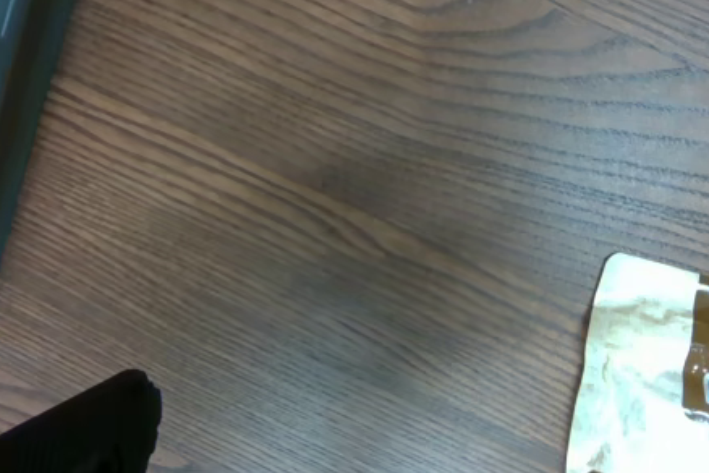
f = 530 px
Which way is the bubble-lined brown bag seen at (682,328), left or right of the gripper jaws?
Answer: right
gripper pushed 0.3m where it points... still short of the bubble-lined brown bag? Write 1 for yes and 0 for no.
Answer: 0
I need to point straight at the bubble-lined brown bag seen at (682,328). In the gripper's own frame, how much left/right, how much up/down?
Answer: right by 0.121m, then down by 0.084m
